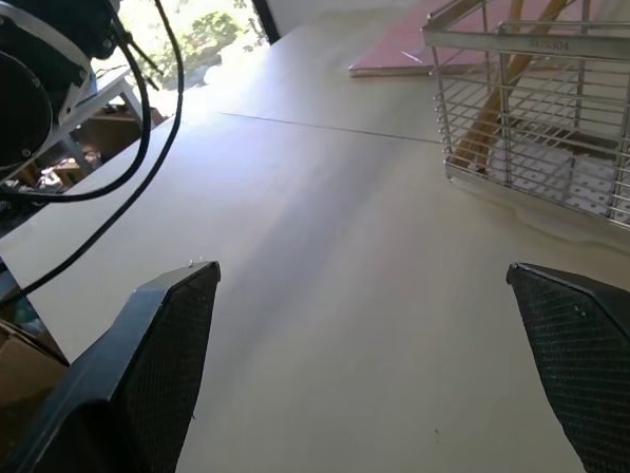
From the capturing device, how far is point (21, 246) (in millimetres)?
578

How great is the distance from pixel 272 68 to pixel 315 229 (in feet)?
1.618

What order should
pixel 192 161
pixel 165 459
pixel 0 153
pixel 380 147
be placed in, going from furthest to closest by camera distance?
pixel 192 161
pixel 380 147
pixel 0 153
pixel 165 459

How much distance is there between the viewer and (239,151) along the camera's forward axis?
0.568 m

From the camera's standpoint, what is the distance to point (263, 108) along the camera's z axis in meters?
0.651

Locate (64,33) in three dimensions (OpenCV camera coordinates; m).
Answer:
(-0.148, -0.120, 0.240)

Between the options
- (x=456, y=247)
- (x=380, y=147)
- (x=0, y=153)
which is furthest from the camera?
(x=380, y=147)

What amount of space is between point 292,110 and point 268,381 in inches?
16.94

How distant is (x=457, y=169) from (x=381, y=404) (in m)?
0.213

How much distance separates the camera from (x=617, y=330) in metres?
0.066

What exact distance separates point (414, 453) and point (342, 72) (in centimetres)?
56.3

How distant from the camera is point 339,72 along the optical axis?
0.651 meters

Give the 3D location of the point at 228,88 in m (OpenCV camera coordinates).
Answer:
(-0.161, -0.277, 0.773)

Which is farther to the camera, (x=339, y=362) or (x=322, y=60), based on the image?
(x=322, y=60)

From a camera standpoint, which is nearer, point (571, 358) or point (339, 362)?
point (571, 358)

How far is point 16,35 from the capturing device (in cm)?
22.7

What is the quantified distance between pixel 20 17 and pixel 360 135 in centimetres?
33.9

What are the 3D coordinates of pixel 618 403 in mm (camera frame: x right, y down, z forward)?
(48, 27, 66)

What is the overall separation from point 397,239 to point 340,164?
0.474 feet

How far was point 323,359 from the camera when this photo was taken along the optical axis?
285 mm

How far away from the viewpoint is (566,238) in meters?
0.291

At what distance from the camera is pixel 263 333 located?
1.053 feet
